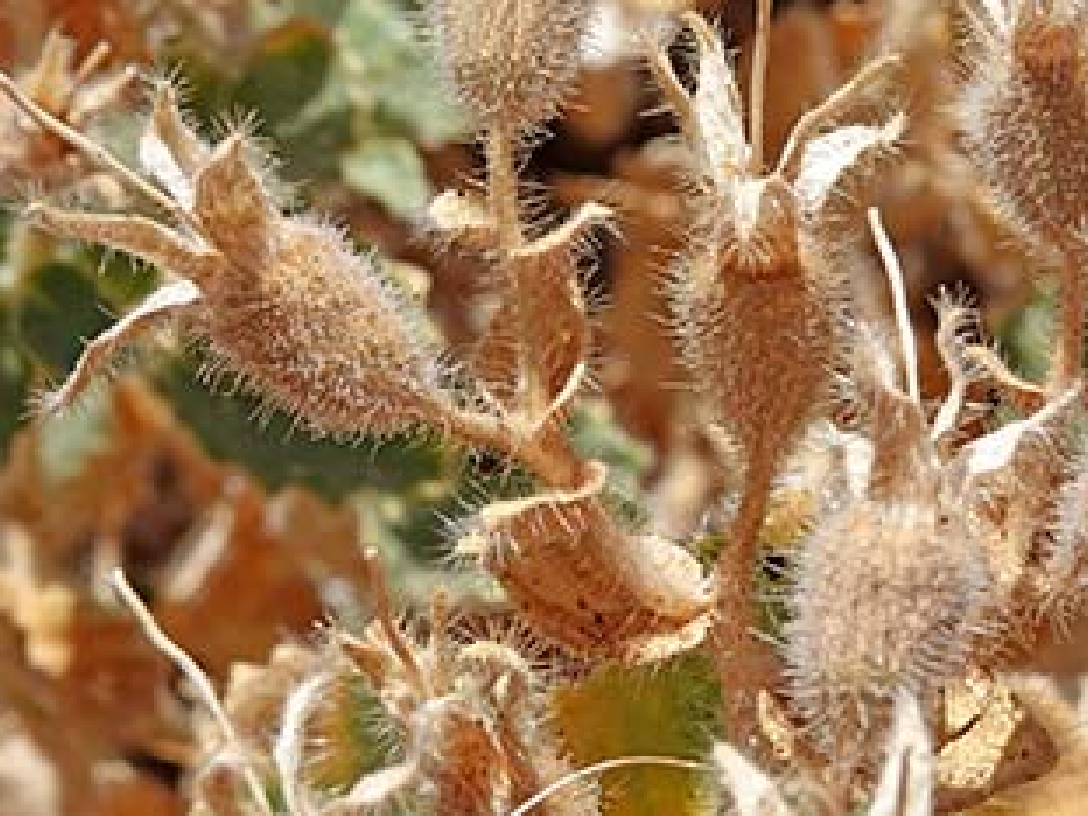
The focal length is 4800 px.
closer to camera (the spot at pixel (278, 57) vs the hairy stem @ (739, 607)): The hairy stem @ (739, 607)
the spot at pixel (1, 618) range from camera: 37.1 centimetres
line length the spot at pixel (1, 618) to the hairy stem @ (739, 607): 12.1 centimetres
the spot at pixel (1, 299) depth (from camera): 33.5 centimetres
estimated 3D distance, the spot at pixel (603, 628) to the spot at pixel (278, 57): 8.5 centimetres
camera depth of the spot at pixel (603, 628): 26.7 centimetres
